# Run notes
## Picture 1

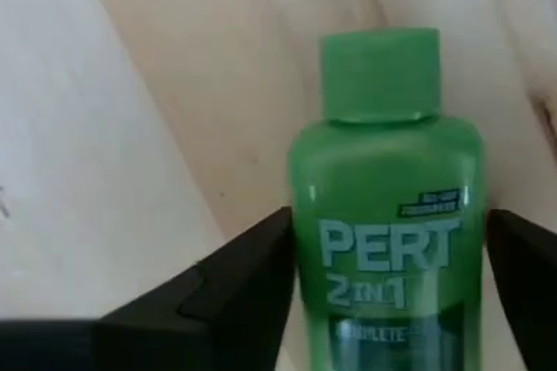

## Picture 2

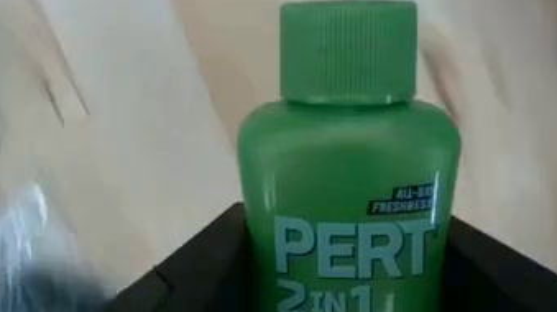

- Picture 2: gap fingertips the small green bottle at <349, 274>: 3 cm
